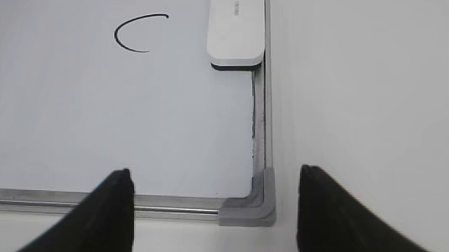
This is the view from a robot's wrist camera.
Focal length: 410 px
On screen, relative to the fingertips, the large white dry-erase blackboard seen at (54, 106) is higher.
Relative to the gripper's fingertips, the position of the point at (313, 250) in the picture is lower.
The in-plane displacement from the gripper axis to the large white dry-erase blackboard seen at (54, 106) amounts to 0.156 meters to the left and 0.096 meters down.
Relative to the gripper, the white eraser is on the right.
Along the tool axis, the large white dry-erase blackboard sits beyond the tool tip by 0.287 meters.
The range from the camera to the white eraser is 0.437 meters.
